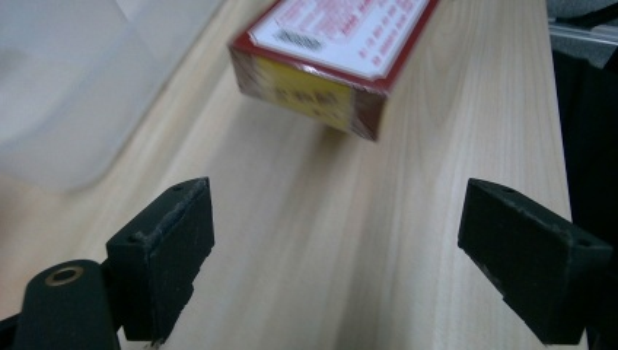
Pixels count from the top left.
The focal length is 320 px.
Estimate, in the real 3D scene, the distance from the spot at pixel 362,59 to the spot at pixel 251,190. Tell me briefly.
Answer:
About 8.5 cm.
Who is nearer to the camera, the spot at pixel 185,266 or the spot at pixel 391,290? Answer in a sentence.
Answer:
That's the spot at pixel 185,266.
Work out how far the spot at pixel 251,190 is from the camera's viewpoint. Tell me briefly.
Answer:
16.5 cm, roughly.
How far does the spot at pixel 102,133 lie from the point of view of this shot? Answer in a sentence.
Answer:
The camera is 15.9 cm from the spot at pixel 102,133.
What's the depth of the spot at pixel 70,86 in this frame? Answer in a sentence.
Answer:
I'd estimate 20.1 cm.
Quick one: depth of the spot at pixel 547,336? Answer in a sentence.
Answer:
I'd say 6.7 cm.
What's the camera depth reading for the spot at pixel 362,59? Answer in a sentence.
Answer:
I'd estimate 12.3 cm.
